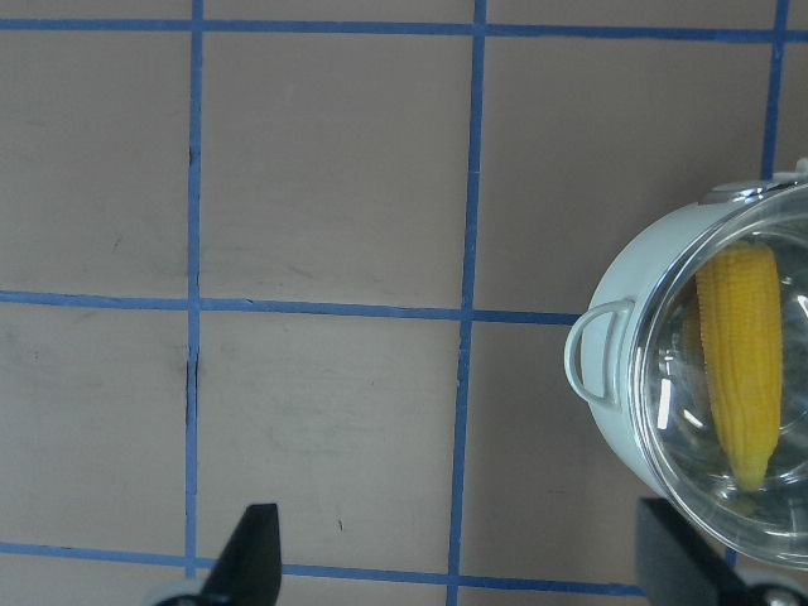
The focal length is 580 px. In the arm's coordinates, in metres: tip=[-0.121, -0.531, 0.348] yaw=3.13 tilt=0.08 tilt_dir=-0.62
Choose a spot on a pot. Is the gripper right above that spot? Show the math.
Pot: at (640, 381)
Going straight down, the gripper lands at: (447, 346)
Offset right in the image ~ 0.119 m
Offset up in the image ~ -0.005 m
Image right, in the arm's axes = (cos(yaw), sin(yaw)) = (cos(3.13), sin(3.13)) = (-1.000, 0.012)
Image up, in the arm's axes = (-sin(yaw), cos(yaw)) = (-0.012, -1.000)
Move = offset right * image right + offset up * image up = 0.119 * (-1.000, 0.012) + (-0.005) * (-0.012, -1.000) = (-0.119, 0.006) m
Goal = tip + move = (-0.121, -0.531) + (-0.119, 0.006) = (-0.240, -0.525) m
Distance to move = sqrt((-0.119)**2 + 0.006**2) = 0.119 m
Lined up (within 0.02 m)? 0.119 >= 0.02, so no
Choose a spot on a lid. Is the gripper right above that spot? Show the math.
Lid: at (720, 369)
Going straight down, the gripper lands at: (447, 346)
Offset right in the image ~ 0.193 m
Offset up in the image ~ -0.007 m
Image right, in the arm's axes = (cos(yaw), sin(yaw)) = (cos(3.13), sin(3.13)) = (-1.000, 0.012)
Image up, in the arm's axes = (-sin(yaw), cos(yaw)) = (-0.012, -1.000)
Move = offset right * image right + offset up * image up = 0.193 * (-1.000, 0.012) + (-0.007) * (-0.012, -1.000) = (-0.193, 0.009) m
Goal = tip + move = (-0.121, -0.531) + (-0.193, 0.009) = (-0.314, -0.522) m
Distance to move = sqrt((-0.193)**2 + 0.009**2) = 0.193 m
Lined up (within 0.02 m)? 0.193 >= 0.02, so no
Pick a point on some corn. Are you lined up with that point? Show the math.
Corn: at (736, 284)
Going straight down, the gripper lands at: (447, 346)
Offset right in the image ~ 0.196 m
Offset up in the image ~ 0.054 m
Image right, in the arm's axes = (cos(yaw), sin(yaw)) = (cos(3.13), sin(3.13)) = (-1.000, 0.012)
Image up, in the arm's axes = (-sin(yaw), cos(yaw)) = (-0.012, -1.000)
Move = offset right * image right + offset up * image up = 0.196 * (-1.000, 0.012) + 0.054 * (-0.012, -1.000) = (-0.197, -0.052) m
Goal = tip + move = (-0.121, -0.531) + (-0.197, -0.052) = (-0.318, -0.583) m
Distance to move = sqrt((-0.197)**2 + (-0.052)**2) = 0.204 m
Lined up (within 0.02 m)? 0.204 >= 0.02, so no
